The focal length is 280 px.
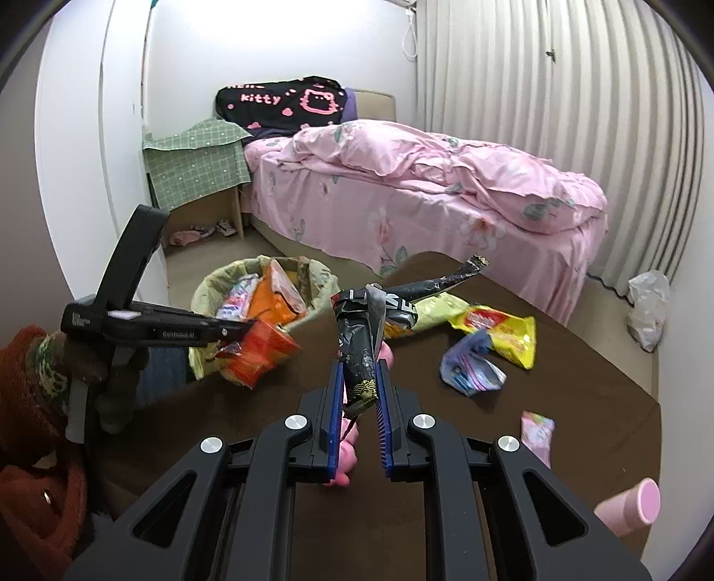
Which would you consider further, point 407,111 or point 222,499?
point 407,111

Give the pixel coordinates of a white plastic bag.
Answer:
(647,304)

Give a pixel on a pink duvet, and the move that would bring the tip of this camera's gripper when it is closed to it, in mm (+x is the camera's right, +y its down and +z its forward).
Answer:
(424, 179), offset (172, -349, 523)

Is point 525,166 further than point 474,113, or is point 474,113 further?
point 474,113

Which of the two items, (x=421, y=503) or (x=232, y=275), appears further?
(x=232, y=275)

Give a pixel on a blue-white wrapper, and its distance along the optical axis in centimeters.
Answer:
(469,362), 26.8 centimeters

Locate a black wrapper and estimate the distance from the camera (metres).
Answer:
[357, 340], 0.123 metres

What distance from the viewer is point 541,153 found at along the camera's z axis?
157.7 centimetres

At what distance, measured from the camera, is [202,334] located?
0.178 meters

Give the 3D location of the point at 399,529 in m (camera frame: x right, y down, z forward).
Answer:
(0.032, 0.172, 0.153)

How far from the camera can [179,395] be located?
220 millimetres

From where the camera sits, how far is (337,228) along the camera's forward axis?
92.3 centimetres

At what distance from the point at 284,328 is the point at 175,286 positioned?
1318 mm

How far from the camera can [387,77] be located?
2.015 m

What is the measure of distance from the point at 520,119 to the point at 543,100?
0.952ft

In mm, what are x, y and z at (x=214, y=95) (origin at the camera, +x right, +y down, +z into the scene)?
(-1002, -1436, 1341)

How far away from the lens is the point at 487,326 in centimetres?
32.8

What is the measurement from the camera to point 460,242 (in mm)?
554

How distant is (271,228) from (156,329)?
1.382 meters

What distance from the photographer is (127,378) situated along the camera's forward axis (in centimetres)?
16.2
